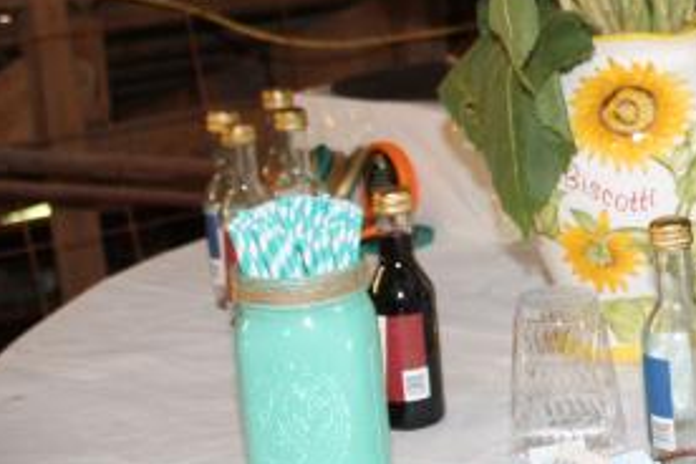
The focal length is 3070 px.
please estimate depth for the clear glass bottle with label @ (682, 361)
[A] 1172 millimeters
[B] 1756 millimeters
B
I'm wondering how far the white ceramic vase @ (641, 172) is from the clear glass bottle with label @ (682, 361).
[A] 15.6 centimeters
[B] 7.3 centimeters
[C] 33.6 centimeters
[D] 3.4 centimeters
A
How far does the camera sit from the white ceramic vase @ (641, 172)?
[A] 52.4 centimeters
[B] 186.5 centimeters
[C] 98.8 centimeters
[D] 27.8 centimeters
B
